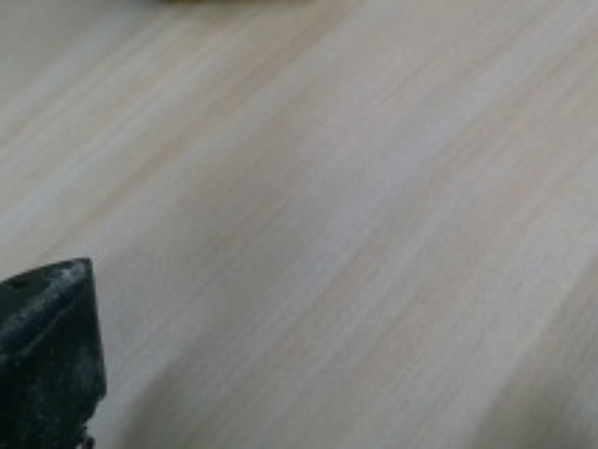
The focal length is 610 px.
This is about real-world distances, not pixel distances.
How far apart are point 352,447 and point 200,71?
0.302 feet

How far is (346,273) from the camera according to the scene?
0.401 feet

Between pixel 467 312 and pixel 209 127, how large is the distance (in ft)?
0.23

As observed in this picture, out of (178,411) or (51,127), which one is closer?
(178,411)

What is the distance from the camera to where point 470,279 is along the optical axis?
0.397 ft

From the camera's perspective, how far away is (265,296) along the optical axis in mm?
120

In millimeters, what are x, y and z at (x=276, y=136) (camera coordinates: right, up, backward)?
(-5, 20, -138)

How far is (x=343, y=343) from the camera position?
0.12 meters

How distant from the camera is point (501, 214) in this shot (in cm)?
12.8

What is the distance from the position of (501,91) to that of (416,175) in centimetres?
3.3

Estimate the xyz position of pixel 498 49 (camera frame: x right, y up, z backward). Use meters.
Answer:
(0.050, 0.044, -0.151)

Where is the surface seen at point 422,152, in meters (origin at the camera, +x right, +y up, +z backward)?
(0.028, 0.016, -0.136)

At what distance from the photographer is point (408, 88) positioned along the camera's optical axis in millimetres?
145

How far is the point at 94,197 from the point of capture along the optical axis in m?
0.13

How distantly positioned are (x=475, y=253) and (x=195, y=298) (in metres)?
0.06

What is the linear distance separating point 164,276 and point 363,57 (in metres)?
0.07

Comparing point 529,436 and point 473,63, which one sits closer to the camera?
point 529,436

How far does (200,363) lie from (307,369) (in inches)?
0.78

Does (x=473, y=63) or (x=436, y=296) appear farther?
(x=473, y=63)

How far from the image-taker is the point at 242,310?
0.389 feet

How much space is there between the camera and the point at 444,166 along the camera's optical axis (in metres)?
0.13
